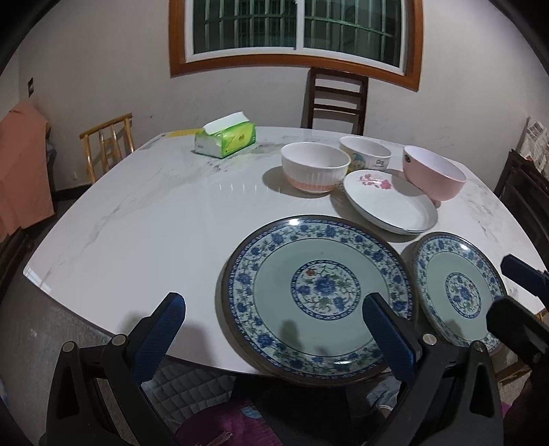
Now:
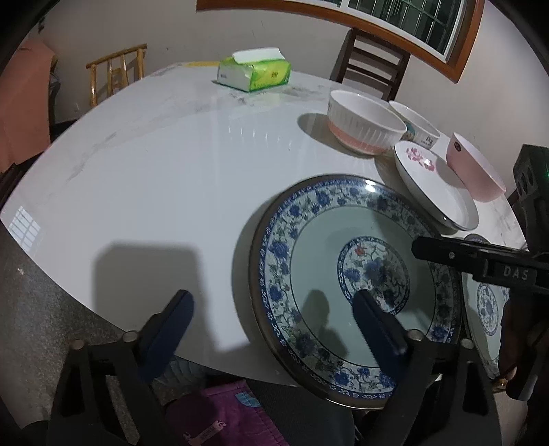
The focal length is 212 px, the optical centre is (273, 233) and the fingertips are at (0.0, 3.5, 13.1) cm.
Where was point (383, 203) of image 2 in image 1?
[331, 231]
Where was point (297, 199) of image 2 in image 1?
[256, 243]
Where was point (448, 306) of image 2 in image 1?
[403, 301]
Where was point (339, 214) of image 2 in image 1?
[292, 247]
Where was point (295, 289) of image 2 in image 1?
[258, 304]
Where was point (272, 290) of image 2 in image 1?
[239, 305]
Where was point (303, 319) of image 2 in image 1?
[264, 323]
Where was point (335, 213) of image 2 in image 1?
[289, 247]
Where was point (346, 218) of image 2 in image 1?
[299, 249]
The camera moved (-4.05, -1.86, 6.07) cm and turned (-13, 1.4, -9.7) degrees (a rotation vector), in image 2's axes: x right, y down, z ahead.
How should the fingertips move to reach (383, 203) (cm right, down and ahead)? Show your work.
Match in image 1: (331, 231)
Lens distortion: too large to triangulate
Depth ≈ 18.9 cm
Right of the camera ≈ 10.9 cm
Down from the camera ≈ -2.9 cm
From the fingertips = (right, down, depth) - fingertips = (10.9, -2.9, 18.9) - (0.0, 3.5, 13.1) = (10.9, -6.4, 5.8) cm
Would closing now pinch that exact spot? no
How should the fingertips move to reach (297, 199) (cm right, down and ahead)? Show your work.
Match in image 1: (256, 243)
Lens distortion: small
Without the rotation = (256, 243) rotated by (13, -1.4, 9.7) degrees = (253, 191)
Disparity in x = 253 - 297 = -44 px
Pixels from centre = 253 - 273 = -20 px
Depth = (focal length · move right - pixels from centre · move ahead) / disparity = (212 · (-4.05) - (-20) · 6.07) / (-44) = (-858.6 - (-121.4)) / (-44) = -737.2 / (-44) = 16.8 cm
Right of the camera = (x - centre x) · depth / focal length = (297 - 273) · 16.8 / 212 = 1.9 cm
Down from the camera = (y - centre y) · depth / focal length = (199 - 233) · 16.8 / 212 = -2.7 cm
From the fingertips = (right, down, depth) - fingertips = (1.9, -2.7, 16.8) - (0.0, 3.5, 13.1) = (1.9, -6.2, 3.7) cm
Would closing now pinch that exact spot? no
